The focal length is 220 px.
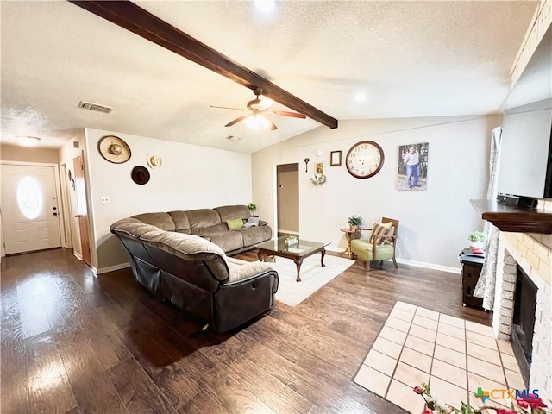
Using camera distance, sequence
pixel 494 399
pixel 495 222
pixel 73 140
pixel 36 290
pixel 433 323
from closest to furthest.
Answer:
pixel 495 222 → pixel 494 399 → pixel 433 323 → pixel 36 290 → pixel 73 140

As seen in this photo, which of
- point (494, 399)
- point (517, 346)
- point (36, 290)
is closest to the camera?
point (494, 399)

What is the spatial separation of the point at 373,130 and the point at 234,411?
4413 millimetres

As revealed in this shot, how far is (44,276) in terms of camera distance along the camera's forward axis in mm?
3652

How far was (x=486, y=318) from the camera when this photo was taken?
2354 millimetres

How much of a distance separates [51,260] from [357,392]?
19.0 ft

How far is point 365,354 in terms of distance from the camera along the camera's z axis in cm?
187

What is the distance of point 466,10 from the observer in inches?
54.5

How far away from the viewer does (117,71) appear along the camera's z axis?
2330mm

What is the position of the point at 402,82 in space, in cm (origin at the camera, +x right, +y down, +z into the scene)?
(139, -137, 247)

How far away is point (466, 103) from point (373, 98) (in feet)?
3.65

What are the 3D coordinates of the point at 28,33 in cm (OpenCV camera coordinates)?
(-193, -136, 175)

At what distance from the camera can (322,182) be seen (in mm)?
4910

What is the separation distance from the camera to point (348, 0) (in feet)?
4.64

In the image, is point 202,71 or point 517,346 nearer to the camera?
point 517,346

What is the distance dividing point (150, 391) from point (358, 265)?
11.0 feet

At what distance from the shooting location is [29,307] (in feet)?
8.82

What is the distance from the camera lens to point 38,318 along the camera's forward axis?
96.8 inches

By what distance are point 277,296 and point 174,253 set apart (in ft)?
4.93

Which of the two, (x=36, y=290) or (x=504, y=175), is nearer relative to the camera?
(x=504, y=175)

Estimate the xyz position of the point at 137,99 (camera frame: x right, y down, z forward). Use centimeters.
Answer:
(-181, -140, 293)

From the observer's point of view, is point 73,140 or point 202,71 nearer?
point 202,71

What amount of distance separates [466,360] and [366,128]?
369 centimetres
